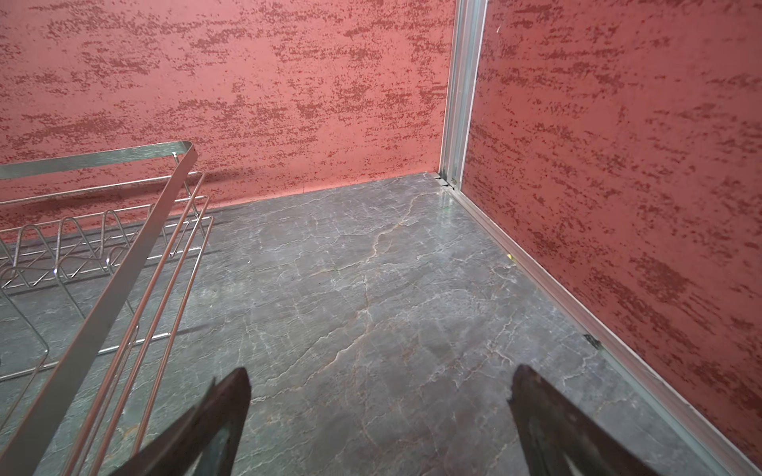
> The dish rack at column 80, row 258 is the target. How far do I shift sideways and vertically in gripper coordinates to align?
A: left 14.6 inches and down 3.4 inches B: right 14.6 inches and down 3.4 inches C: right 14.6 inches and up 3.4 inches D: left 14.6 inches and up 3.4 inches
A: left 14.6 inches and down 3.4 inches
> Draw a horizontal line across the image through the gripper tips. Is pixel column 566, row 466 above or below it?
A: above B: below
B: below
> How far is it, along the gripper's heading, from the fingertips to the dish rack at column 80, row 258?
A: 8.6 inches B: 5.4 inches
A: 8.6 inches
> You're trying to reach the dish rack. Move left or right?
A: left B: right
A: left
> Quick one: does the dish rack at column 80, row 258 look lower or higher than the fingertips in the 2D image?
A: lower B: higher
B: higher
